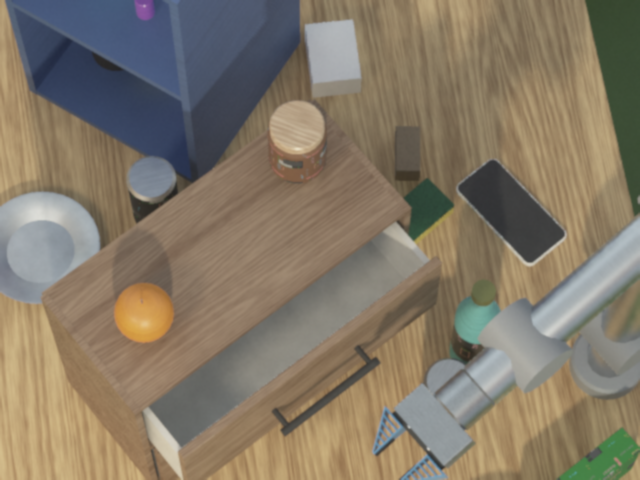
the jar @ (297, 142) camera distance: 2.57 meters
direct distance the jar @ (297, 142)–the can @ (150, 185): 0.37 meters
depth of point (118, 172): 3.02 meters
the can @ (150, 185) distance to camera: 2.88 meters
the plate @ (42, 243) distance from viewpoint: 2.98 meters
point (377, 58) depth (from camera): 3.09 meters
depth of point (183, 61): 2.66 meters
